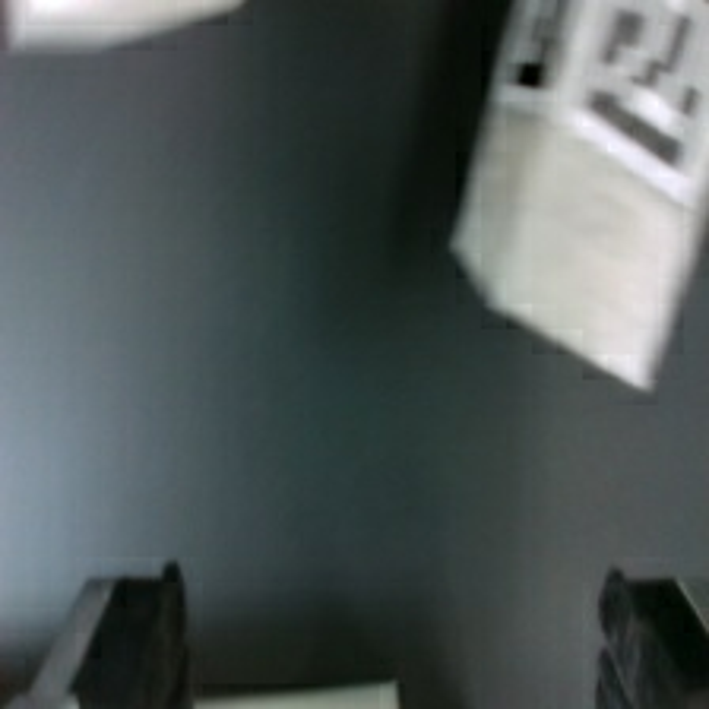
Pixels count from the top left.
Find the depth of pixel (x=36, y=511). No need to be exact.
Approx. 5 inches

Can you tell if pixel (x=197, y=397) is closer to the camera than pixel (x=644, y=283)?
No

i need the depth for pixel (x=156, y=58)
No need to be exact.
Approx. 4 inches

